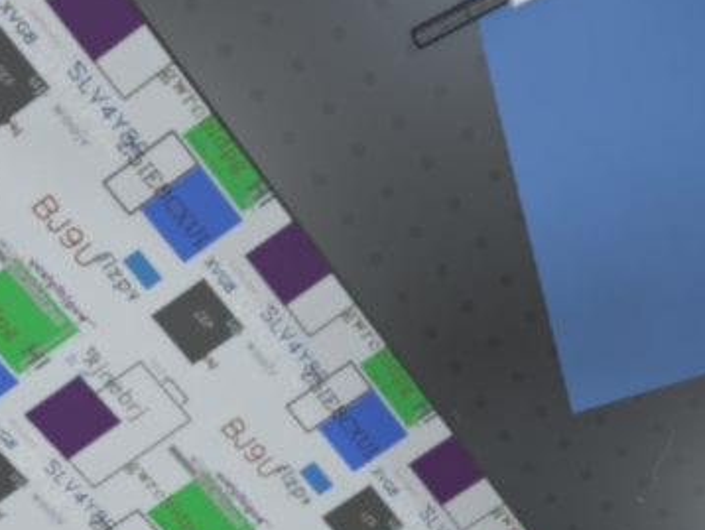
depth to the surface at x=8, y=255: 42.2 inches
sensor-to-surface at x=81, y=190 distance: 41.5 inches
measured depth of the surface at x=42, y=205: 41.7 inches
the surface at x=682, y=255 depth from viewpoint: 9.8 inches
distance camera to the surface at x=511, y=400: 10.2 inches
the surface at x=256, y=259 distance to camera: 42.1 inches
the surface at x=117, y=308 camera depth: 42.7 inches
